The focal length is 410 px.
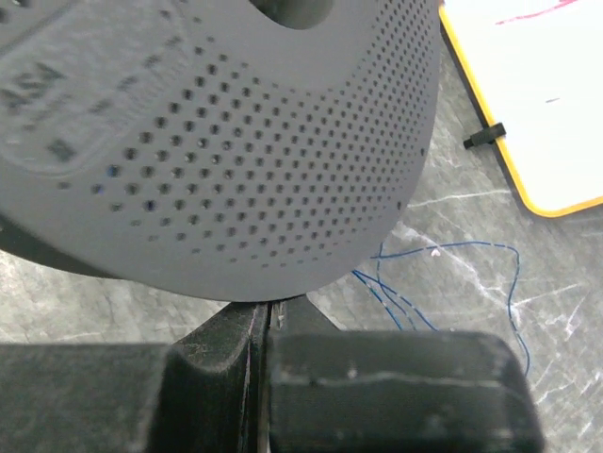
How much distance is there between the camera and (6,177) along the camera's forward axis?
0.197ft

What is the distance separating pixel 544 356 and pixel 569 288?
0.261 feet

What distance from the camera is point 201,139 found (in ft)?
0.283

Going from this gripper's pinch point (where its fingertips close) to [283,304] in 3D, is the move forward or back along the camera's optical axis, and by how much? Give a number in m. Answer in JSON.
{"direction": "back", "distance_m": 0.046}

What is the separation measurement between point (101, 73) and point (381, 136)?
0.087 m

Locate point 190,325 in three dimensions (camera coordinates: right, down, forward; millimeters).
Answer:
(-91, 81, 334)

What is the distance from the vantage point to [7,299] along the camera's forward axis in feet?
0.989

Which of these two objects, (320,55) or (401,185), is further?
(401,185)

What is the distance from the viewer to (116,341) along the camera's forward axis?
0.318 metres

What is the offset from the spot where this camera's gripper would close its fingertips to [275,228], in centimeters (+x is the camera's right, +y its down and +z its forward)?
(0.2, -1.7, -4.6)

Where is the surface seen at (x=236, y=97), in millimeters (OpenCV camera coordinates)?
(-14, -29, 91)

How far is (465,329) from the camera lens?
1.314ft

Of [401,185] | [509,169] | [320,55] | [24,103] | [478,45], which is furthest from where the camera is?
[509,169]

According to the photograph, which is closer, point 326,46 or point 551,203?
point 326,46

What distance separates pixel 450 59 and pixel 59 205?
1.502 feet

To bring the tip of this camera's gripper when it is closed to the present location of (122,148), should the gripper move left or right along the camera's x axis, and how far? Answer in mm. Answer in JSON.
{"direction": "left", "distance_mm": 24}

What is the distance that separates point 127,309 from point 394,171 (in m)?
0.264

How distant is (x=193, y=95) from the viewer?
3.27 inches

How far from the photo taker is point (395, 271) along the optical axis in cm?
38.9

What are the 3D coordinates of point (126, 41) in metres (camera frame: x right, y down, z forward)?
(-0.032, -0.033, 0.073)

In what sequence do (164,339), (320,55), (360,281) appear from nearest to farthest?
(320,55) → (164,339) → (360,281)

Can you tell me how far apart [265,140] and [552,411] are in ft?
1.512

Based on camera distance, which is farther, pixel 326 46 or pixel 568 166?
pixel 568 166

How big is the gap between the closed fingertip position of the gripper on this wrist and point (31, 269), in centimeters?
25.6

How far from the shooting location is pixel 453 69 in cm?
43.8

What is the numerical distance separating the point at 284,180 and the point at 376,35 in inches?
2.49

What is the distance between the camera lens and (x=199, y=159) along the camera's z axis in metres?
0.085
